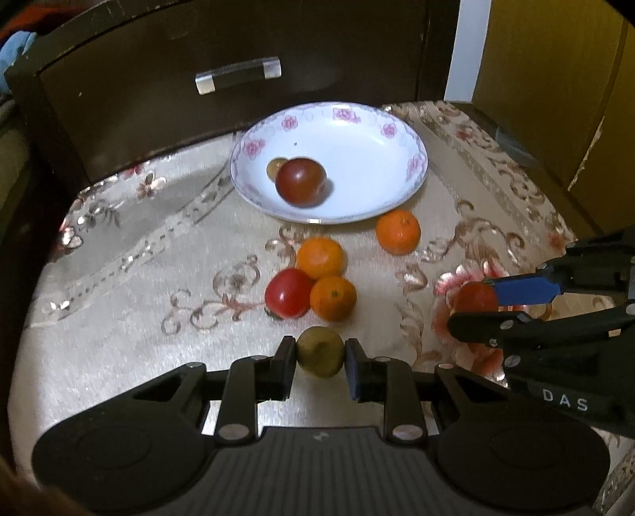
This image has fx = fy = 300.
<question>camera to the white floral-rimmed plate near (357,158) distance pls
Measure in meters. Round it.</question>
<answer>0.28 m</answer>
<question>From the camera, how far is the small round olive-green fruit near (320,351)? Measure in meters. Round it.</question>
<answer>0.14 m</answer>
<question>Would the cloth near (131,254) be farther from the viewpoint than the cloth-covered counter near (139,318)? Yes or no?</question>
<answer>Yes</answer>
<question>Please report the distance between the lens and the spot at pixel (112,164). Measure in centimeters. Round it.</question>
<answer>28 cm</answer>
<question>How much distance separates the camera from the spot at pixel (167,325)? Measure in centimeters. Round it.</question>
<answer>20 cm</answer>
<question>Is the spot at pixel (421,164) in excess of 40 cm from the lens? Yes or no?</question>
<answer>No</answer>
